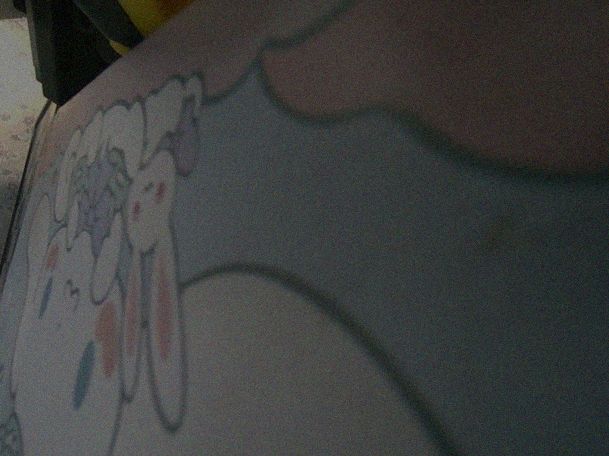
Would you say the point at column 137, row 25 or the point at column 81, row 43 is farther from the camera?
The point at column 81, row 43

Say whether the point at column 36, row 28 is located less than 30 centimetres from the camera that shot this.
Yes

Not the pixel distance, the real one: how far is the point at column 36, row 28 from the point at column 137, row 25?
10.8 centimetres

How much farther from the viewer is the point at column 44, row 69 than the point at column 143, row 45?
7.8 centimetres

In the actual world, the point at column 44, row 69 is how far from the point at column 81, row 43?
1.8 centimetres

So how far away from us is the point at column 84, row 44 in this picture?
13.3 centimetres

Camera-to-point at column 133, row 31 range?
5.7 centimetres

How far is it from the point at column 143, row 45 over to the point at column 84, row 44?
10.0 centimetres

